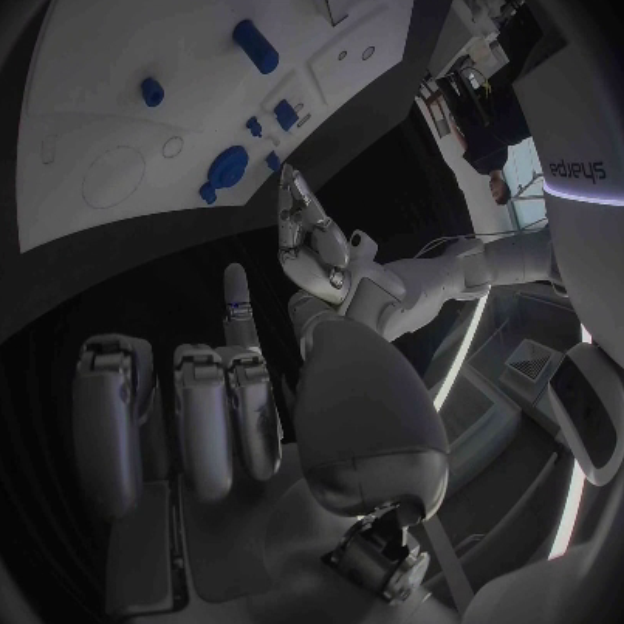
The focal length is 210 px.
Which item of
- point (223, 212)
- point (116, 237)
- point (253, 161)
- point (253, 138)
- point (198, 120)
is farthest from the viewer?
point (223, 212)

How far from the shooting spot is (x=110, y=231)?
15.6cm

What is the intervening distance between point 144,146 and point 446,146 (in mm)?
3592

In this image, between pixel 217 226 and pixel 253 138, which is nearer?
pixel 253 138

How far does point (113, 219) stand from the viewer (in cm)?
14.6

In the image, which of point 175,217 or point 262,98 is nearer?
point 262,98

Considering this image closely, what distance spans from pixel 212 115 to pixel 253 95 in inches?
2.30

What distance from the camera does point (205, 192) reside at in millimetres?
244

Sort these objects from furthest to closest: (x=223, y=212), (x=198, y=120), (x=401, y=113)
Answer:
(x=401, y=113), (x=223, y=212), (x=198, y=120)

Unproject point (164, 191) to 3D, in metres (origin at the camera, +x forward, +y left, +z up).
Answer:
(0.188, 0.168, 0.118)

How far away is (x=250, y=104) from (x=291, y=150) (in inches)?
7.25

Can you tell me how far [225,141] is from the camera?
20.5 cm

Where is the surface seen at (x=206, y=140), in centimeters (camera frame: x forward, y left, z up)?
(17.9, 11.0, 15.4)

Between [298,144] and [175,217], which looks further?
[298,144]

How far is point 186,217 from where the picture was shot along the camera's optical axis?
279mm

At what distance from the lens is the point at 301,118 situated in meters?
0.257

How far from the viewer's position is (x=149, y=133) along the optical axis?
0.115m

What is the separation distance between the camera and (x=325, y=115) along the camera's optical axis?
304mm

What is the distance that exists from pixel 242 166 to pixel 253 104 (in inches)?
3.01

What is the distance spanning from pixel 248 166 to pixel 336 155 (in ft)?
1.172

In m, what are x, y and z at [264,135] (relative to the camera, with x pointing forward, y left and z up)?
(0.251, 0.062, 0.203)

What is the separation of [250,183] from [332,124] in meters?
0.193

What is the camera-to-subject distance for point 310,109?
253 millimetres
